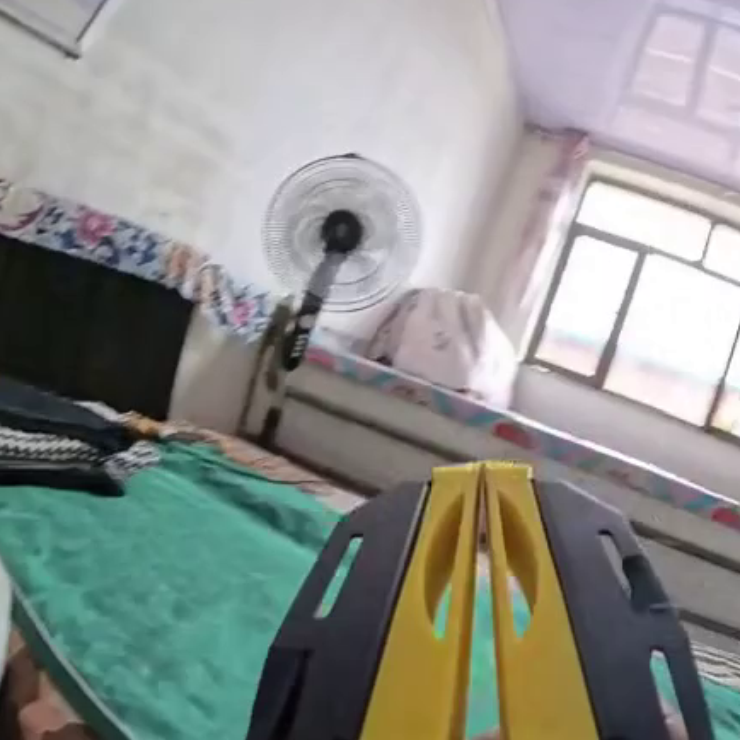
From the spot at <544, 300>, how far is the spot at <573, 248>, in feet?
roughly 2 feet
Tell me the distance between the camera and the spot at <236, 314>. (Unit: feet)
roughly 8 feet
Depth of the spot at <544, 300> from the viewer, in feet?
roughly 16 feet
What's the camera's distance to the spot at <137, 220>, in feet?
roughly 6 feet
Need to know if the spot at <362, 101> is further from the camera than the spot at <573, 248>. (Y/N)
N
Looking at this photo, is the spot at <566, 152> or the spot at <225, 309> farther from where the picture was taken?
the spot at <566, 152>
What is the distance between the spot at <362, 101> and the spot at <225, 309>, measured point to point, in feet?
roughly 5 feet
